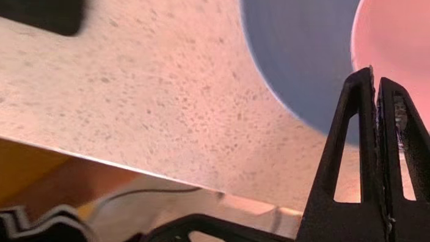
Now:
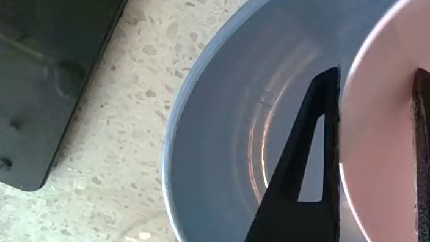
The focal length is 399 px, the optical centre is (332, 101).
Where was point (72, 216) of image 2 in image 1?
[106, 63]
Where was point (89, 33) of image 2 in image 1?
out of view
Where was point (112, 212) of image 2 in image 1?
[131, 52]
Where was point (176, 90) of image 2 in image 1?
out of view
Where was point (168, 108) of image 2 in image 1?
out of view
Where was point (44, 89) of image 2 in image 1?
out of view
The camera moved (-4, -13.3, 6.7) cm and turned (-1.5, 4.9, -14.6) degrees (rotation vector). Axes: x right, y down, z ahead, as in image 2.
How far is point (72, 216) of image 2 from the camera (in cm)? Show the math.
Match in image 1: (106, 63)
Lens distortion: small
Without the rotation = (106, 63) rotated by (1.5, -4.9, 14.6) degrees = (77, -13)
Shift in y = -13 − 216 = -229 px
Pixels from centre = -13 − 101 = -114 px
Depth = (focal length × move down − pixels from centre × move ahead) ÷ shift = (399 × (-13.3) − (-114) × 6.7) ÷ (-229) = (-5306.7 − (-763.8)) ÷ (-229) = -4542.9 ÷ (-229) = 19.8 cm
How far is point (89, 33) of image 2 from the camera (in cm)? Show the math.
Match in image 1: out of view, so can't triangulate
Depth ≈ 13.8 cm
